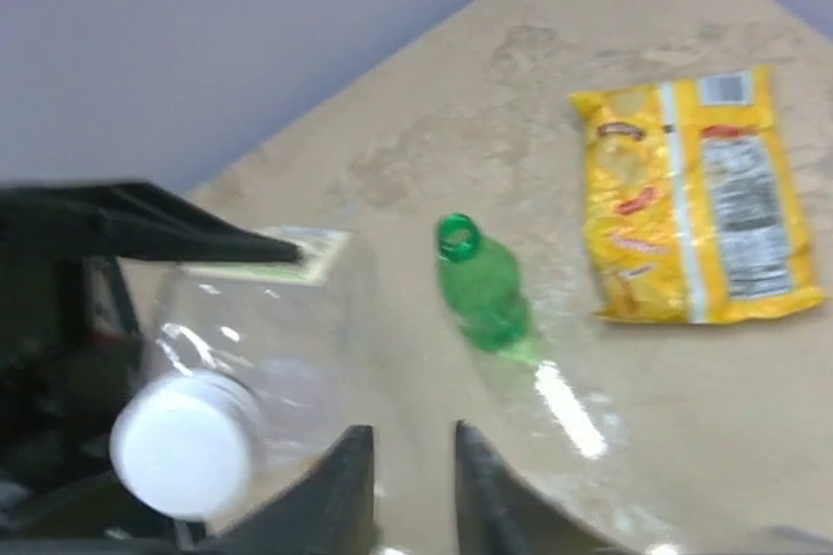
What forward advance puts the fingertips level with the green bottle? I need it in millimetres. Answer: 246 mm.
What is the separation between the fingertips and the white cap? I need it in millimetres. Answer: 70 mm.
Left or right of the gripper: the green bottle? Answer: Right.
